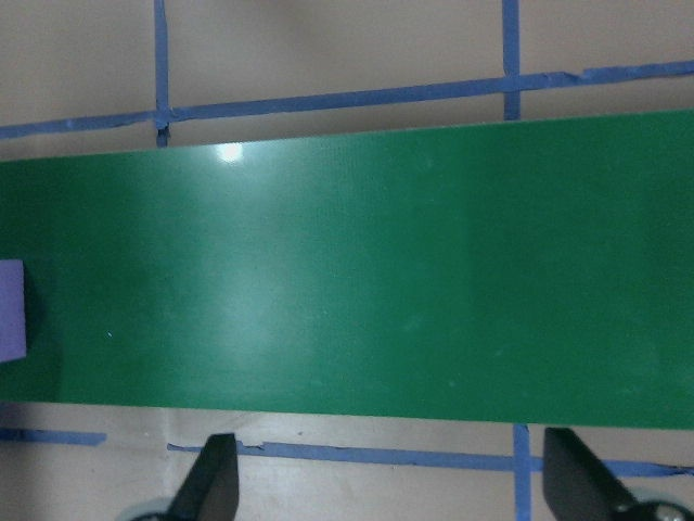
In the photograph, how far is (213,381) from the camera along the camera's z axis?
11.25 inches

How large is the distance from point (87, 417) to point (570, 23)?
1.437 feet

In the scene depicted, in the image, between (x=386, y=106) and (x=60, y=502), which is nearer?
(x=386, y=106)

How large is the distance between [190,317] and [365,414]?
114 mm

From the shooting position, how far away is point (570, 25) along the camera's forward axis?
306mm

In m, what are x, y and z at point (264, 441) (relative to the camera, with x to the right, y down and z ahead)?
(-0.062, 0.129, 0.358)

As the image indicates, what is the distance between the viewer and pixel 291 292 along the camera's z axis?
0.28m

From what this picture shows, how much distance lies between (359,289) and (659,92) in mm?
216

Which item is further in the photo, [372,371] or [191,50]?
[191,50]

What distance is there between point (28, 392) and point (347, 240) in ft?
0.73

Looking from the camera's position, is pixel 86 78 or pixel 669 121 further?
pixel 86 78

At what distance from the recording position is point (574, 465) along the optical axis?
12.4 cm

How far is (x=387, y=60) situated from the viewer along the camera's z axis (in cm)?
33.0

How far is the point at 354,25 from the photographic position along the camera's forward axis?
0.33 m

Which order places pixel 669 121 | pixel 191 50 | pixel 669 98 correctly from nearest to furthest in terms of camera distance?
pixel 669 121 < pixel 669 98 < pixel 191 50

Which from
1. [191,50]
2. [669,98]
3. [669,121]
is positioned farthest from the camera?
[191,50]

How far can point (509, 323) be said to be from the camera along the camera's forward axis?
253 mm

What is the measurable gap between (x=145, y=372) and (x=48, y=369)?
0.07 metres

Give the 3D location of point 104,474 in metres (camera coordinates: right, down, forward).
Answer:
(-0.190, 0.166, 0.385)

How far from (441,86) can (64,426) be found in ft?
1.24

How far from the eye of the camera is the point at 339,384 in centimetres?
27.0

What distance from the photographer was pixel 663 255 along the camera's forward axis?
23.9 cm

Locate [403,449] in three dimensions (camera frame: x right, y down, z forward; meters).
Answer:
(0.035, 0.128, 0.337)
